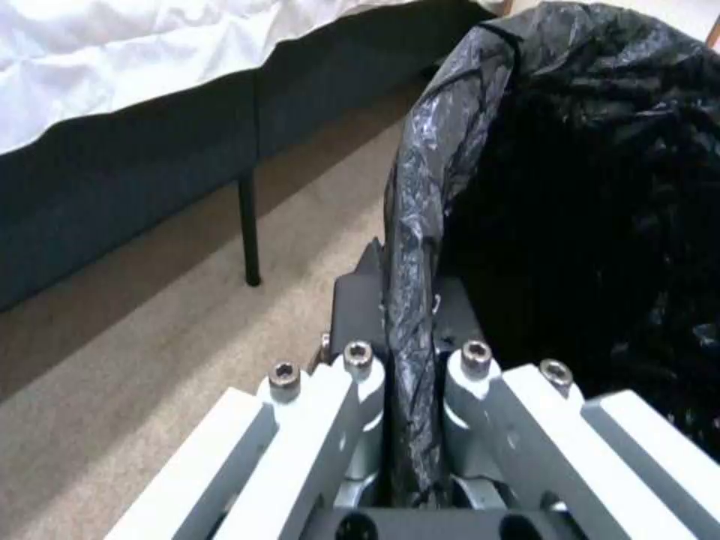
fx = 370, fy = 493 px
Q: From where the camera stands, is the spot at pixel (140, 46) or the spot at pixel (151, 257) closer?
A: spot at pixel (140, 46)
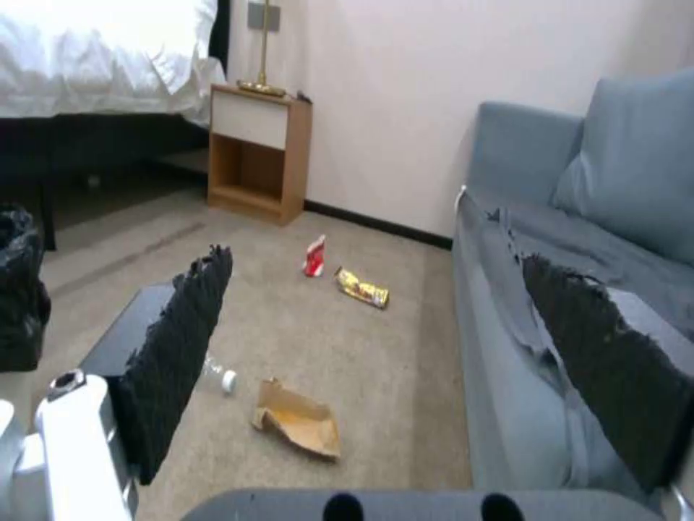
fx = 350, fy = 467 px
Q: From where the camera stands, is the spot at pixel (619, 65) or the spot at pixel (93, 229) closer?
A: spot at pixel (93, 229)
